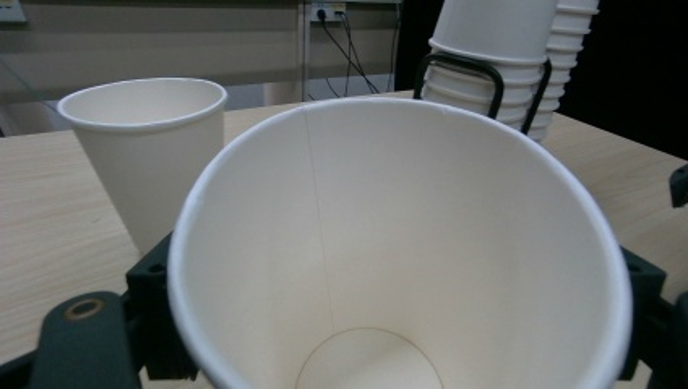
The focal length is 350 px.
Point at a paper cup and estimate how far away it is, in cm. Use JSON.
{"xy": [398, 243], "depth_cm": 12.4}
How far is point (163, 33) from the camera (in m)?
1.400
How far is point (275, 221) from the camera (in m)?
0.098
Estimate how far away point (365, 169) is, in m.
0.108
